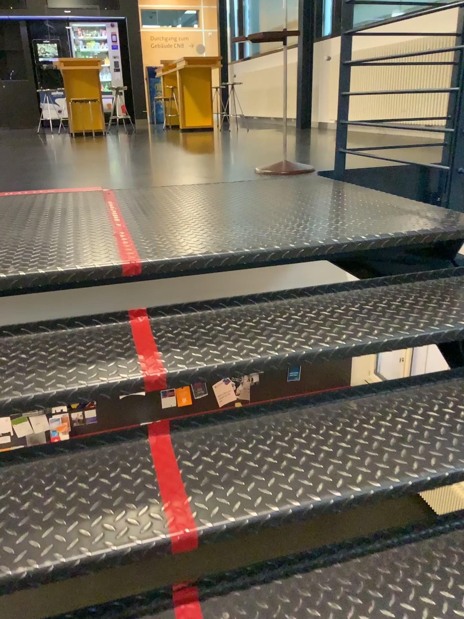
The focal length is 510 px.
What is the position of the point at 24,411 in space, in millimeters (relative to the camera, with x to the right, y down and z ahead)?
(-442, 231, 1098)

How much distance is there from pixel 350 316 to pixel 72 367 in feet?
2.37

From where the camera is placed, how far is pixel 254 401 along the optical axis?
1.27 metres

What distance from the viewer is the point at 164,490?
1.02m

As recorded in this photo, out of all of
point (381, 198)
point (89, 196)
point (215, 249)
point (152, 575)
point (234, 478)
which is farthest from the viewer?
point (89, 196)

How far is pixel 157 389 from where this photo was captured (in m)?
1.14

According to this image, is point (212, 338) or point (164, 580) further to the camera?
point (212, 338)

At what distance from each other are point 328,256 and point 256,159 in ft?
5.74

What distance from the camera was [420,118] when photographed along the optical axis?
231cm

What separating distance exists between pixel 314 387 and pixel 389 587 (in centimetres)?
46

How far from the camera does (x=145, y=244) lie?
151 centimetres

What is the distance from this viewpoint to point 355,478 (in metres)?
1.05

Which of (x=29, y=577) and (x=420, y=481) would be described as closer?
(x=29, y=577)

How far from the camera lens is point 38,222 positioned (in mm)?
1768

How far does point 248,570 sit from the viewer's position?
1.03 m

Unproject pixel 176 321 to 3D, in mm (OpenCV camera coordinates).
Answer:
(-147, 51, 1381)

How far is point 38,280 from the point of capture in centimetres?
129

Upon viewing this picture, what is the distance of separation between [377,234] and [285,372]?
58cm

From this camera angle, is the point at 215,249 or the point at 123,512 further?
the point at 215,249

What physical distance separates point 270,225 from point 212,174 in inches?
47.0

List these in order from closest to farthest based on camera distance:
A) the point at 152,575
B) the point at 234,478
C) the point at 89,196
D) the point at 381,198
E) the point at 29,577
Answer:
the point at 29,577
the point at 152,575
the point at 234,478
the point at 381,198
the point at 89,196

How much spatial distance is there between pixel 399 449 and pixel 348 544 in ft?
0.75

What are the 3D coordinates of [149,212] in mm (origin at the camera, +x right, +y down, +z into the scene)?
(-302, -334, 1910)
